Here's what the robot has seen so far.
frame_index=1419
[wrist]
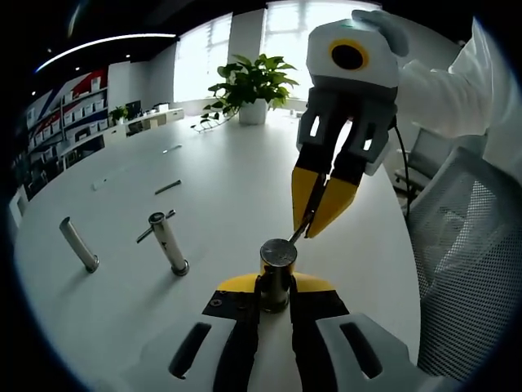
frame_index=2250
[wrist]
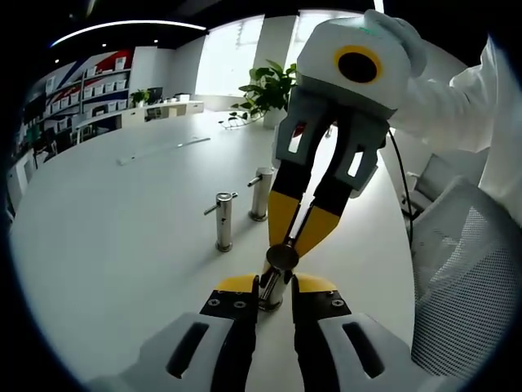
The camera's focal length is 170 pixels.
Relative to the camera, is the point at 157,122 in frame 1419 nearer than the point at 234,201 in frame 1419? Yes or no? No.
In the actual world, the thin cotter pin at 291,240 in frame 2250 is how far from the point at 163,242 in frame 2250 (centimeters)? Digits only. 14.1
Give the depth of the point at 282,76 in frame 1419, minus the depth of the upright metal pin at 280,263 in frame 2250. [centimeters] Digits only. 51.9
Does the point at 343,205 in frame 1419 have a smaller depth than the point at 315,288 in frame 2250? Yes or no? No.
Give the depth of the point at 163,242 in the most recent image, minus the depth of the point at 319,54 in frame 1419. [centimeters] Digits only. 6.5
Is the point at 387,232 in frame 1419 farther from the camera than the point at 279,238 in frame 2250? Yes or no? Yes.
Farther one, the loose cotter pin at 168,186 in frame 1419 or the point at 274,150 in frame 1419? point at 274,150 in frame 1419
